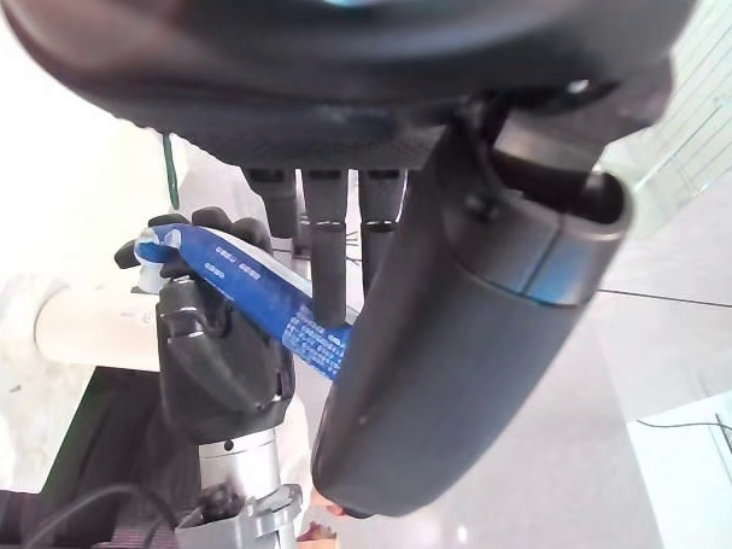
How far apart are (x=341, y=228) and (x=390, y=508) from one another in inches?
3.77

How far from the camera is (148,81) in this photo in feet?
0.177

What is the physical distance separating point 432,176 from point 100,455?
0.950 metres

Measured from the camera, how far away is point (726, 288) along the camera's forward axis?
2.871 feet

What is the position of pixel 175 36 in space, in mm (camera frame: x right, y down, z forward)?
(-25, -31, 49)

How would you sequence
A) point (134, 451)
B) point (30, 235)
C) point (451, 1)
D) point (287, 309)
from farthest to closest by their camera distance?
point (134, 451) > point (30, 235) > point (287, 309) > point (451, 1)

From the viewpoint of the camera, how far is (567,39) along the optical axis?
0.045 meters

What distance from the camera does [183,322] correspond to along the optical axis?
20.3cm

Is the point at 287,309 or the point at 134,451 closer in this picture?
the point at 287,309

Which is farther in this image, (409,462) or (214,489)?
(214,489)

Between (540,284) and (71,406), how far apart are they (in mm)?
523

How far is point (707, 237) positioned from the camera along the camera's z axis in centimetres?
79.6

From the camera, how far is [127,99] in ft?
0.188

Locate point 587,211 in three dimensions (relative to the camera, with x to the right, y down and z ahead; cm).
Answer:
(3.4, -1.0, 5.7)

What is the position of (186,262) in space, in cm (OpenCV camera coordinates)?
(-10.3, -0.7, 21.2)

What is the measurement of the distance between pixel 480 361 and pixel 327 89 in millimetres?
51

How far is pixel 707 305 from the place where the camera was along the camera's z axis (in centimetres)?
88.5

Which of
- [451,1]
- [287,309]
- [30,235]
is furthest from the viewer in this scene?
[30,235]

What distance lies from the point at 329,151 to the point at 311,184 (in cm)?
5.0

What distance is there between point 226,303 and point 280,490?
0.138 meters

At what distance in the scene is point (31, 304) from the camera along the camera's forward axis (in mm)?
352

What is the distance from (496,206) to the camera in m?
0.053

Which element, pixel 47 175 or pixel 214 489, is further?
pixel 47 175
